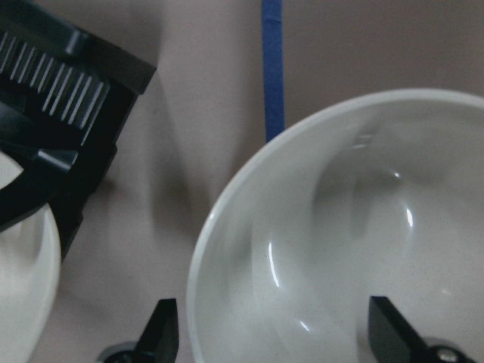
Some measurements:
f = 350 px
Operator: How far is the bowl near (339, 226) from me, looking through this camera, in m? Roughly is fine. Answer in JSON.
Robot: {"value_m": 0.19}
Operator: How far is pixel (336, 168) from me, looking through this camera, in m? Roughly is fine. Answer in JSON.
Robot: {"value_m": 0.19}
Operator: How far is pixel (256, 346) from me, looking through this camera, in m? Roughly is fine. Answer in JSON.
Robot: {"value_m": 0.17}
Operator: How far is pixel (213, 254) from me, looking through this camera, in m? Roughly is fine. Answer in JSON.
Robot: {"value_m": 0.14}
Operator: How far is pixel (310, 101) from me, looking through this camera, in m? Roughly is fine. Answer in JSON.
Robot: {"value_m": 0.18}
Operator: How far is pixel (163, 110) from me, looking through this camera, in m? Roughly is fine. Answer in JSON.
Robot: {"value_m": 0.18}
